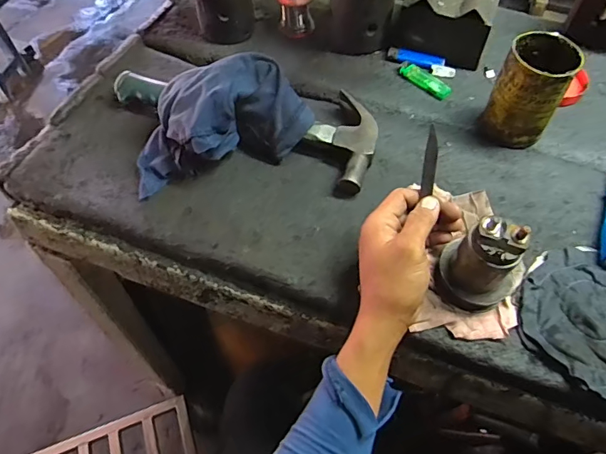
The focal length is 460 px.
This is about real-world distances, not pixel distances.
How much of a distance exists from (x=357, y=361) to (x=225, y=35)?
0.505 m

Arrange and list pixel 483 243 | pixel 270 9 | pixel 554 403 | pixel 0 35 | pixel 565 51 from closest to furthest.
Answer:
pixel 483 243
pixel 554 403
pixel 565 51
pixel 270 9
pixel 0 35

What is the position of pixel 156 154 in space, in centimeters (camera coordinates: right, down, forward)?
(-17.2, -8.6, 55.4)

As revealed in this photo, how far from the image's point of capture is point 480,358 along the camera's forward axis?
41.6 centimetres

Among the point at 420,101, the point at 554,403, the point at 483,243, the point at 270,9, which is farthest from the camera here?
the point at 270,9

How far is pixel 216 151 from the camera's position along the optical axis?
1.737 ft

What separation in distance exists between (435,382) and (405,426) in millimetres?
350

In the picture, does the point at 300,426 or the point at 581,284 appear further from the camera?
the point at 581,284

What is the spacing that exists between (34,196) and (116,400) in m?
0.884

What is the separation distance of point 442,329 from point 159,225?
1.040ft

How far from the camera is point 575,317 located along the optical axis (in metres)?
0.425

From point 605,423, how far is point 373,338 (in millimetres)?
234

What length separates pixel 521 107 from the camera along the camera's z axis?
504mm

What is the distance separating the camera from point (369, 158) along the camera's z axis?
0.529 meters

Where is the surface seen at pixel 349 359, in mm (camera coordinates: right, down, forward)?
(40, 112, 389)

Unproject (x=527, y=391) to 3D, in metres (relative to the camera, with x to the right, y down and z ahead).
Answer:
(0.211, 0.154, 0.418)

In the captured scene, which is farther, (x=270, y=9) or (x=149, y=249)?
(x=270, y=9)

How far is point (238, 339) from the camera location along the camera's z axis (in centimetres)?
83.6

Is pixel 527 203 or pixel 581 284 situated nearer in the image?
pixel 581 284

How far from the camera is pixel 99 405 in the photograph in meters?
1.248

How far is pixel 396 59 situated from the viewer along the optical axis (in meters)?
0.640

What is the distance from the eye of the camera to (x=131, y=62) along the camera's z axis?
653 mm

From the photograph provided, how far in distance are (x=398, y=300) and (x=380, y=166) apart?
0.720 ft
